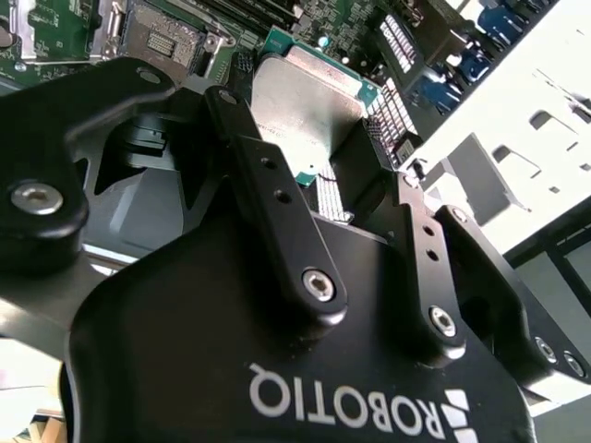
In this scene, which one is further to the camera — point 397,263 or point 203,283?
point 397,263

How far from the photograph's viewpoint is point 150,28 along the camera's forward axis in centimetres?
28.2

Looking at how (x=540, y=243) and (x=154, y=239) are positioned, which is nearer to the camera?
(x=154, y=239)

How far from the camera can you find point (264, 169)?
0.090m

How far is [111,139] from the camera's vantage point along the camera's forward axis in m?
0.104

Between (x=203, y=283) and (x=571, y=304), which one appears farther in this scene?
(x=571, y=304)

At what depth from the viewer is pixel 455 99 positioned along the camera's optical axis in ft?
0.650

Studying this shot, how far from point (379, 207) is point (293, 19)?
0.204 meters

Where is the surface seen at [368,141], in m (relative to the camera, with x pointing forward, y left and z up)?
(0.143, -0.029, 0.031)

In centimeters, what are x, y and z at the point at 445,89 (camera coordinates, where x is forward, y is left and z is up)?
(20.1, -8.4, 7.2)

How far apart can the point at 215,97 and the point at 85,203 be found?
5.7 cm

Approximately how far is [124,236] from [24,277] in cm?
22.8

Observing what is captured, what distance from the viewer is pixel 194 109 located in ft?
0.373

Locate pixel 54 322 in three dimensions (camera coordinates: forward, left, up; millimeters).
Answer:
(61, 40, -17)

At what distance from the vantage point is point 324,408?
6.2 cm

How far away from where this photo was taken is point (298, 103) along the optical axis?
0.144 m

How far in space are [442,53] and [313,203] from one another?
16.0 cm

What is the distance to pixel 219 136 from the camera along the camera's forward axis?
0.099m

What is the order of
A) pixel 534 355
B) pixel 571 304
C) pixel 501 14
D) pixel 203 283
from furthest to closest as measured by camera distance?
pixel 571 304 > pixel 501 14 > pixel 534 355 > pixel 203 283

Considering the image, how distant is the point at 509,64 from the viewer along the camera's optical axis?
0.531 ft

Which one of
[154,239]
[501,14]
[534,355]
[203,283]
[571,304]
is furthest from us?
[571,304]

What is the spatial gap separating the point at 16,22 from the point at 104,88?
20.9cm

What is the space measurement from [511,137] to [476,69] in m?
0.221
